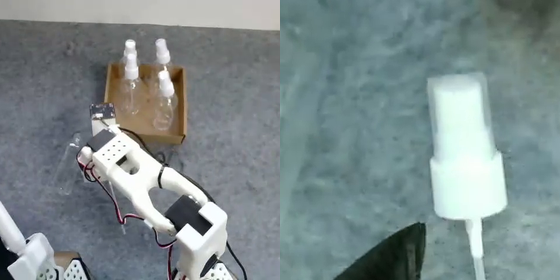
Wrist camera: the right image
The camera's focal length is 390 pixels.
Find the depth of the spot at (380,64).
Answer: Approximately 12.3 cm.
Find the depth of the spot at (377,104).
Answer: Approximately 12.7 cm.
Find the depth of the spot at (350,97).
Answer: Approximately 12.8 cm.
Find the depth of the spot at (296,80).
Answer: Approximately 12.9 cm.
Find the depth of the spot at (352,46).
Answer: Approximately 12.3 cm.
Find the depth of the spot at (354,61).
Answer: Approximately 12.4 cm.
